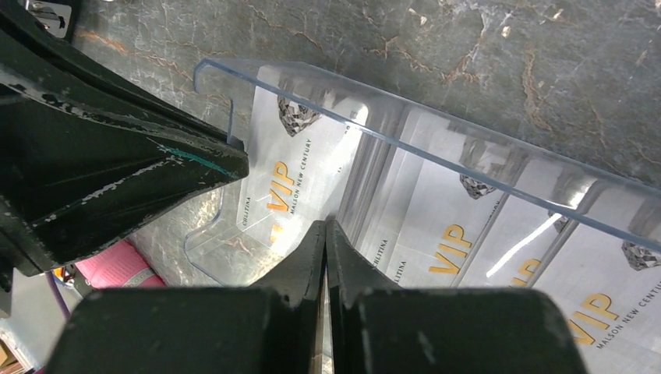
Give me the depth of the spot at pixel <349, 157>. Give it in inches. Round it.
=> 6 inches
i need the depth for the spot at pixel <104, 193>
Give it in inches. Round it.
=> 5 inches
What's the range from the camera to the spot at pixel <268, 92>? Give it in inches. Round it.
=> 6 inches
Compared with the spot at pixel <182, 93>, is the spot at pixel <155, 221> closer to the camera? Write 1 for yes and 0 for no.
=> 0
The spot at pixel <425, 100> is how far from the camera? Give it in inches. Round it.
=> 6 inches
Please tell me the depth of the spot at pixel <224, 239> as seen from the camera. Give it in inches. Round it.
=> 9 inches
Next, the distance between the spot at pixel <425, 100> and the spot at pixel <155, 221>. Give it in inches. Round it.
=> 9 inches
